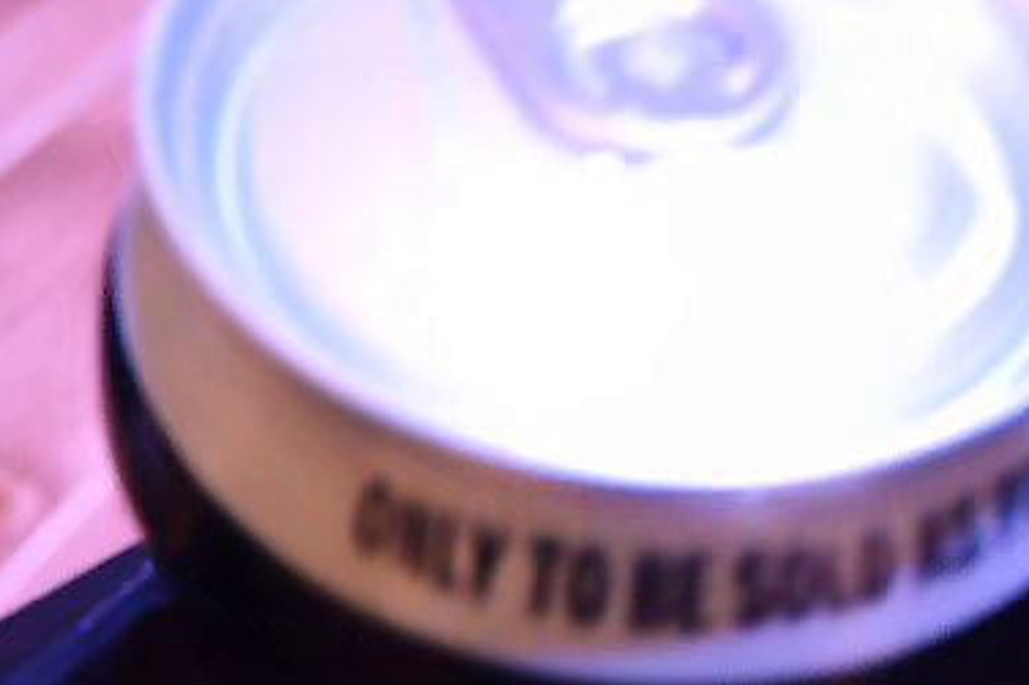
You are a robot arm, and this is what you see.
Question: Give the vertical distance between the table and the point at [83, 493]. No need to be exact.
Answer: Around 0 centimetres

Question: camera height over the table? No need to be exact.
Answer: Around 27 centimetres

